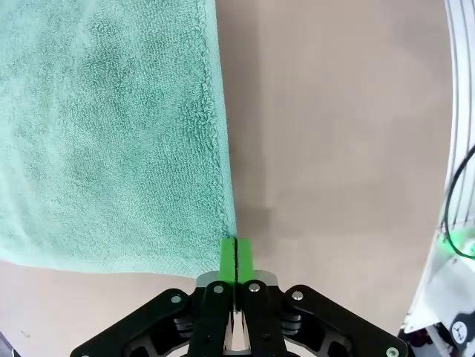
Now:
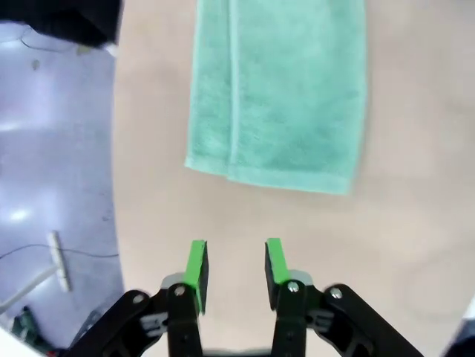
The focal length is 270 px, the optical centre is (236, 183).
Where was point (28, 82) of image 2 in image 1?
out of view
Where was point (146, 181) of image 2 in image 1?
out of view
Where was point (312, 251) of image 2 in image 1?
[90, 324]
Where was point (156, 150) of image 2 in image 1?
out of view
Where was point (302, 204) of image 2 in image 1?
[51, 281]
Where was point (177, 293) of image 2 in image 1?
on the gripper
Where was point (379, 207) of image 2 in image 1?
[129, 284]
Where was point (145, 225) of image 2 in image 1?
out of view
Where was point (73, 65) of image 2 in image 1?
out of view
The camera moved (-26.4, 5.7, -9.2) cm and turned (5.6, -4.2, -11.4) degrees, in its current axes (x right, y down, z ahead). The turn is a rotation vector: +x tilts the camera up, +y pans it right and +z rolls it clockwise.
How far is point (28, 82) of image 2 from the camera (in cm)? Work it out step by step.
Match in image 1: out of view, so can't triangulate
Depth ≈ 130.8 cm
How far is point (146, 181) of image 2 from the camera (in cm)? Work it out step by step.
Match in image 1: out of view, so can't triangulate
Depth ≈ 33.4 cm
